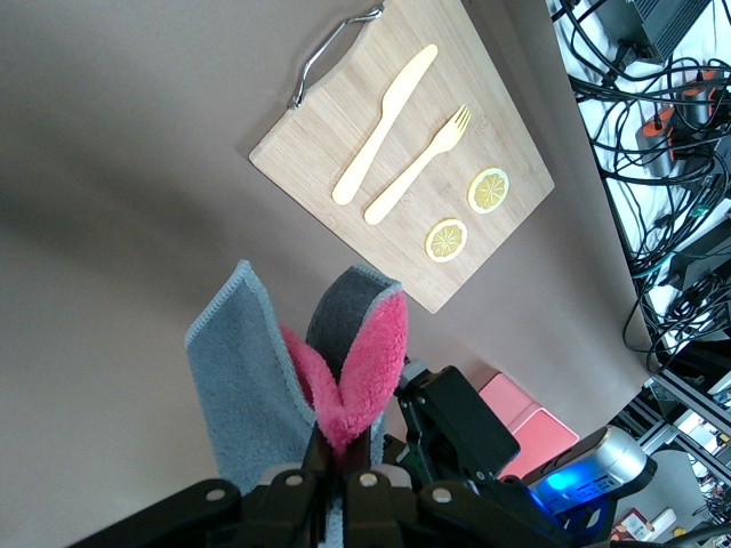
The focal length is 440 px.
The picture puts pixel (243,202) at a depth of 422 mm.
Between pixel (137,402) and pixel (260,328), the one more in the foreground is pixel (260,328).
The z-distance from the camera to pixel (102,287) is 403 mm.
